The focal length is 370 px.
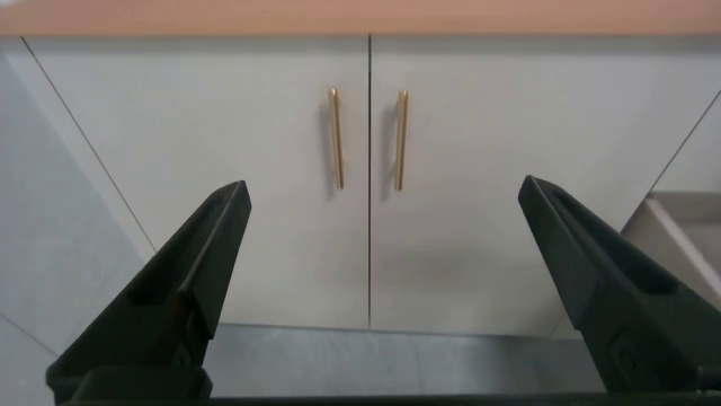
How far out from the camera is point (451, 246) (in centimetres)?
58.2

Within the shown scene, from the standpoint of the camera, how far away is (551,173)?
1.556 ft

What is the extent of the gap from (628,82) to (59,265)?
0.746 m

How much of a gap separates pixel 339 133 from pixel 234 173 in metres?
0.162

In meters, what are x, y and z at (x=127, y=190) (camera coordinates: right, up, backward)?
(-0.340, 0.025, -0.537)

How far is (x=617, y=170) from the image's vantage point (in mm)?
469

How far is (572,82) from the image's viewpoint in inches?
15.40

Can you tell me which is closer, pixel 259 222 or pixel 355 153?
pixel 355 153

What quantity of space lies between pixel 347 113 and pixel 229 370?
27.52 inches

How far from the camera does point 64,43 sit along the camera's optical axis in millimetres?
397

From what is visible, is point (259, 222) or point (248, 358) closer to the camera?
point (259, 222)

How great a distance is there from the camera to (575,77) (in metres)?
0.387

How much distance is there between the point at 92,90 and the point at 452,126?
42.7 cm

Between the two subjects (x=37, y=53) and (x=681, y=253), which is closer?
(x=37, y=53)

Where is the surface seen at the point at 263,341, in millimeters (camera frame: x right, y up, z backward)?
(-232, -320, -881)

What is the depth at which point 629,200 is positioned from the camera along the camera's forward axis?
50.2 cm

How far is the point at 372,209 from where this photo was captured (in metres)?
0.532

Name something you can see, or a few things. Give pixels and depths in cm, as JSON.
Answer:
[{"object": "cabinet doors", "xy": [270, 226], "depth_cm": 57.0}]
